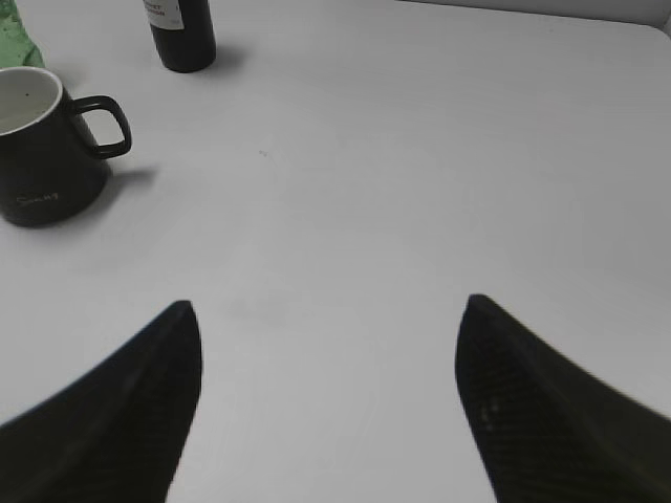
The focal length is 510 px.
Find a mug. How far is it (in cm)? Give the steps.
Location: (55, 168)
Endpoints: (66, 90), (66, 217)
Span in the image = 217 - 90 = 127 px
Physical span ≈ 9.4 cm
Depth = focal length · physical span / span in the image = 510 · 9.4 / 127 = 37.7 cm
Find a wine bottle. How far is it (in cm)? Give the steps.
Location: (182, 31)
Endpoints: (154, 38), (212, 28)
Span in the image = √((212 - 154)² + (38 - 28)²) = 59 px
Physical span ≈ 5.6 cm
Depth = focal length · physical span / span in the image = 510 · 5.6 / 59 = 48.4 cm
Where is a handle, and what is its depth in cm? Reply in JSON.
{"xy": [82, 105], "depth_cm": 37.6}
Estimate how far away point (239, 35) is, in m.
0.57
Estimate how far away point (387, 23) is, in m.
0.59
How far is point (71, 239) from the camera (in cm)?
38.8
